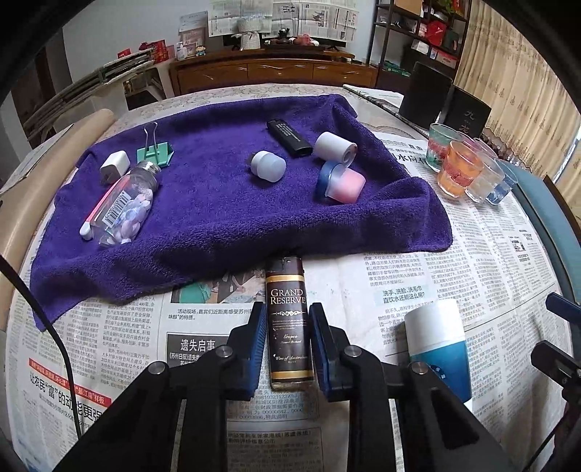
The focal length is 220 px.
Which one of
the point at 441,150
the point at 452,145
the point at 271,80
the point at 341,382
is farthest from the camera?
the point at 271,80

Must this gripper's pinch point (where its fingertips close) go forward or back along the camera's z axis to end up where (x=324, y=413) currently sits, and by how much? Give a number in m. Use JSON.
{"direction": "back", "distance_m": 0.034}

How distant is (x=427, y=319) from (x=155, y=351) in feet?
0.515

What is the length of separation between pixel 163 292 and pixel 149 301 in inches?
0.49

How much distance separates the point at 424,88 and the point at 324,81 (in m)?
1.795

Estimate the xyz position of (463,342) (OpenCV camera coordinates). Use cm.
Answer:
(9.4, 4.8, 8.4)

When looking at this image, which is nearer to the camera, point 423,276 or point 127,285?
point 127,285

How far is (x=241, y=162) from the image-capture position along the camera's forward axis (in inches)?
7.83

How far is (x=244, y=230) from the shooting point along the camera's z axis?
0.378 feet

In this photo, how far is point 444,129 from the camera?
19.8 centimetres

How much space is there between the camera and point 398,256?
0.500 feet

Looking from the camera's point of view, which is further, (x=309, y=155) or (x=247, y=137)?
(x=247, y=137)

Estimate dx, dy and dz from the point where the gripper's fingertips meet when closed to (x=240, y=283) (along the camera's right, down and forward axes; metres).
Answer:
(-0.029, -0.016, 0.007)

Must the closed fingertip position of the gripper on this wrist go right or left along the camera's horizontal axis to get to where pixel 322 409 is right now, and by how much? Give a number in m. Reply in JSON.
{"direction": "right", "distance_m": 0.020}

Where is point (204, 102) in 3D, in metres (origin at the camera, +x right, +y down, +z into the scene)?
(-0.154, -0.281, 0.327)

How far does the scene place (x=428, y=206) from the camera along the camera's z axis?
0.444ft

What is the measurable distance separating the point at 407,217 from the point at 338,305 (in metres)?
0.074

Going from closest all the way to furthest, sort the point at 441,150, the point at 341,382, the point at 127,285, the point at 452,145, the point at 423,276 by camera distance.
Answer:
the point at 341,382 → the point at 127,285 → the point at 423,276 → the point at 452,145 → the point at 441,150

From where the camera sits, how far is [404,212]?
0.430ft

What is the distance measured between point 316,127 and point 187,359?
0.265 metres

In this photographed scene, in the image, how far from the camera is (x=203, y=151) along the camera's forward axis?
0.211 meters

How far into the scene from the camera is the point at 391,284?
0.459ft

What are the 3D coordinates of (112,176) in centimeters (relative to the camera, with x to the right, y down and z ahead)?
(-19.3, -8.5, 18.1)

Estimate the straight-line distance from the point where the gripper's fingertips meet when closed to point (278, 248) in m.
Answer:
0.037

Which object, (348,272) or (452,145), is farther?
(452,145)

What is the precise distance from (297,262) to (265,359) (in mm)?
60

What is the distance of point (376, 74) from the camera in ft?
4.753
